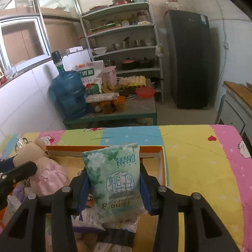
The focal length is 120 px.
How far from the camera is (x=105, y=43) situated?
1.614 meters

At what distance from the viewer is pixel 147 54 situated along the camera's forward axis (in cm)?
166.6

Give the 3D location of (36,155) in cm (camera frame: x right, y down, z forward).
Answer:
(-12.0, 3.8, 12.2)

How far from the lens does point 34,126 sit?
0.646 metres

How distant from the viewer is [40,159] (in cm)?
12.6

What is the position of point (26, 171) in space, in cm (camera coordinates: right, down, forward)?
(-12.0, 5.3, 9.8)

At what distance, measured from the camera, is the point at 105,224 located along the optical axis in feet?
0.297

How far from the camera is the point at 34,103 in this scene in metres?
0.649

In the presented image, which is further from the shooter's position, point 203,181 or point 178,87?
point 178,87

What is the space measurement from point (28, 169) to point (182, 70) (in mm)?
1697

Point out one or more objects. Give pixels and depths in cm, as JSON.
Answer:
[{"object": "tissue pack", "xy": [114, 178], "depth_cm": 9.2}]

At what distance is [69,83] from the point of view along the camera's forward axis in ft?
2.563

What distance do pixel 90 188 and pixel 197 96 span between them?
187.6 centimetres

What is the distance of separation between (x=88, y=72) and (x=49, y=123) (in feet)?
2.060

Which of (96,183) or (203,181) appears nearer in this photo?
(96,183)

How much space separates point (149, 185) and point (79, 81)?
36.29 inches

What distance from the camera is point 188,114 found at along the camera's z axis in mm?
1565

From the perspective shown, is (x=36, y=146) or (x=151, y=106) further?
(x=151, y=106)
